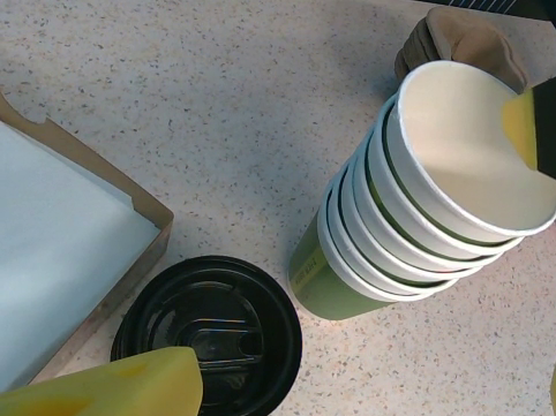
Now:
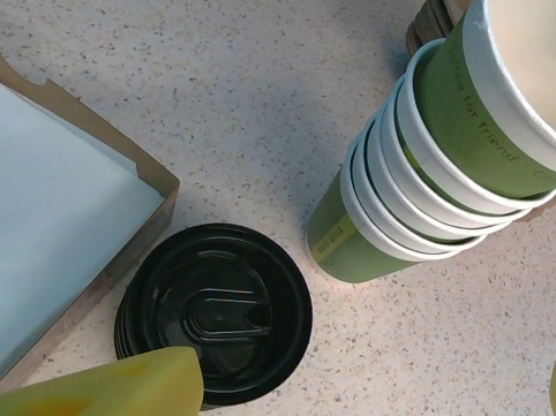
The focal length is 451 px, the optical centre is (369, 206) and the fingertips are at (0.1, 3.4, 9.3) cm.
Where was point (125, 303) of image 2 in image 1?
[121, 332]
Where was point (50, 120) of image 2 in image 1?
[48, 156]
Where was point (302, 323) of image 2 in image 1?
[293, 349]
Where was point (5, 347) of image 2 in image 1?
[4, 379]
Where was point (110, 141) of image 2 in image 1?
[106, 175]
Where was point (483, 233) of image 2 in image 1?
[454, 277]
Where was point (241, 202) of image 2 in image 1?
[234, 229]
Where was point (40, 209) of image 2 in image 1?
[40, 242]
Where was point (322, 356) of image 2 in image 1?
[314, 380]
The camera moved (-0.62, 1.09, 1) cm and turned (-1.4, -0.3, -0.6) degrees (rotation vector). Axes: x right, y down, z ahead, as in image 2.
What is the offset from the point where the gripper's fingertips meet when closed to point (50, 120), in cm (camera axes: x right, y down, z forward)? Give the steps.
Same point in image 1: (48, 156)
Lens distortion: small
Corrected for the turn = (48, 156) rotated by (1.4, 0.3, 0.6) degrees = (51, 142)
Parallax in y = 142 - 120 = 22 px
Pixels from centre = 142 - 206 = -64 px
Depth = (focal length * move down - pixels from centre * move ahead) / parallax = (451 * 1.09 - (-64) * 1) / 22 = (491.59 - (-64)) / 22 = 555.59 / 22 = 25.3 cm
Right of the camera ≈ -18.2 cm
Down from the camera ≈ -4.9 cm
Offset = (right, down, depth) - fingertips = (-18.2, -4.9, 25.3) - (0.1, 3.4, 9.3) = (-18.3, -8.3, 16.0) cm
Would the fingertips close on that exact spot? no
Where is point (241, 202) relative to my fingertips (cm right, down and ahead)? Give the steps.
Same point in image 1: (234, 229)
Lens distortion: small
Corrected for the turn = (234, 229) rotated by (1.4, 0.3, 0.6) degrees = (237, 217)
Parallax in y = 217 - 202 = 15 px
Pixels from centre = 217 - 206 = 11 px
Depth = (focal length * move down - pixels from centre * move ahead) / parallax = (451 * 1.09 - 11 * 1) / 15 = (491.59 - 11) / 15 = 480.59 / 15 = 32.0 cm
Right of the camera = (x - centre x) * depth / focal length = (241 - 369) * 32.0 / 451 = -9.1 cm
Down from the camera = (y - centre y) * depth / focal length = (202 - 206) * 32.0 / 451 = -0.3 cm
Offset = (right, down, depth) - fingertips = (-9.1, -0.3, 32.0) - (0.1, 3.4, 9.3) = (-9.2, -3.7, 22.7) cm
Would the fingertips close on that exact spot? no
